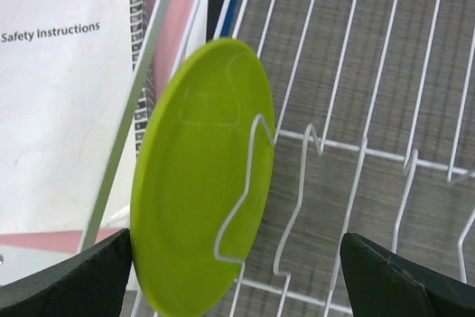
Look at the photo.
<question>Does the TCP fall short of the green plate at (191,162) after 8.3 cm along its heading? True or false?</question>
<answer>False</answer>
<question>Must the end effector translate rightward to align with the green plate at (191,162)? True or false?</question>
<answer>False</answer>
